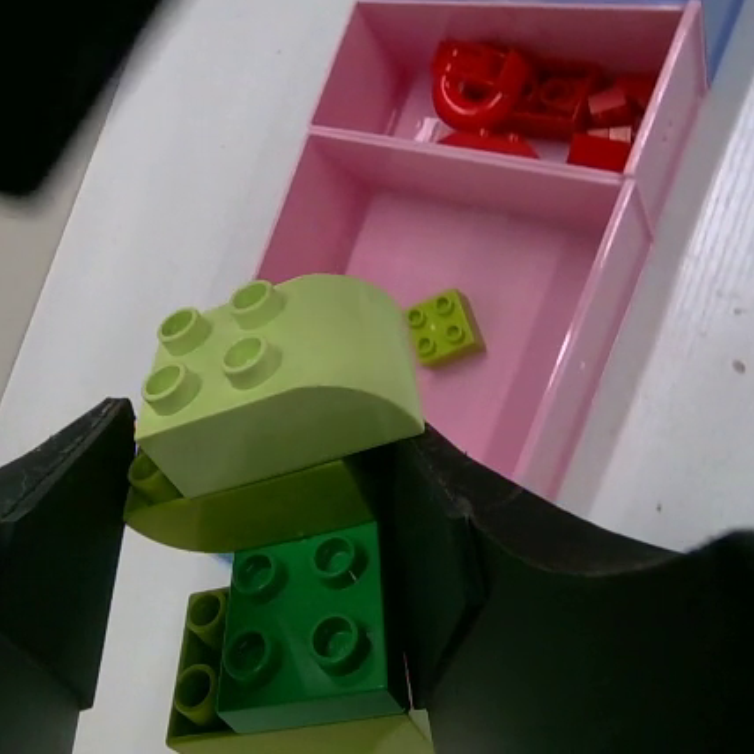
the bigger yellow-green brick at column 293, row 376 physical width (inches) ... 1.4
range to the small yellow-green lego at column 444, row 332 (inches) ... 13.8
more distant of the dark green lego at column 307, row 657 / the wide pink tray ... wide pink tray
the bigger yellow-green brick at column 293, row 376 real-world length (inches) ... 2.0
